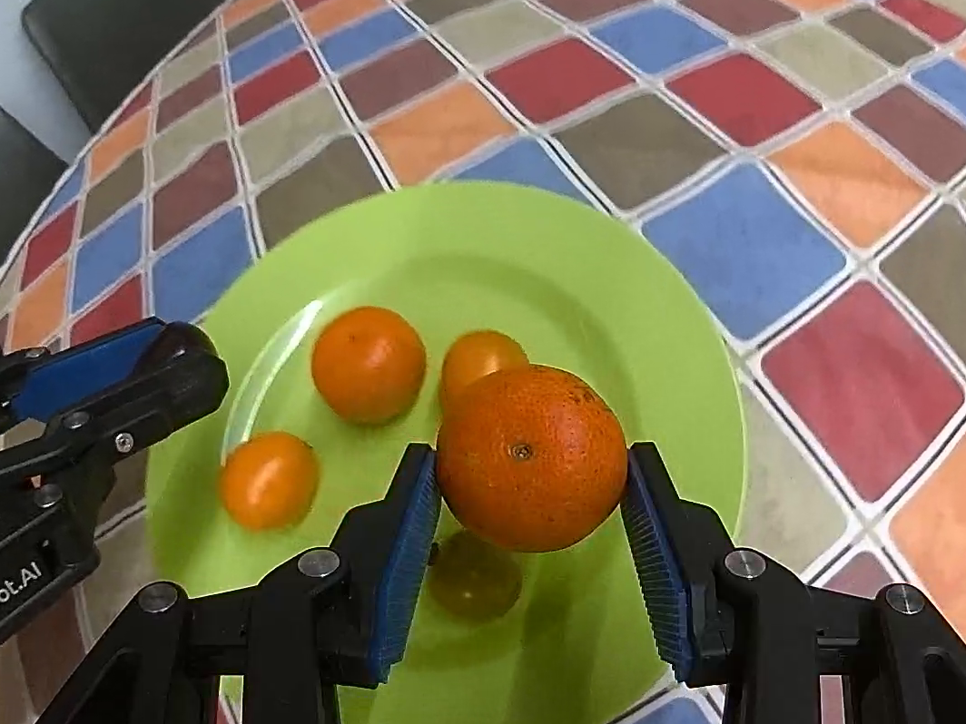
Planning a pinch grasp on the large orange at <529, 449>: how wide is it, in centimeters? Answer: Best guess: 3.7 cm.
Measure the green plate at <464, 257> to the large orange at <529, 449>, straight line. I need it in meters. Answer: Estimated: 0.132 m.
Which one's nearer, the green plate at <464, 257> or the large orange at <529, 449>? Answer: That would be the large orange.
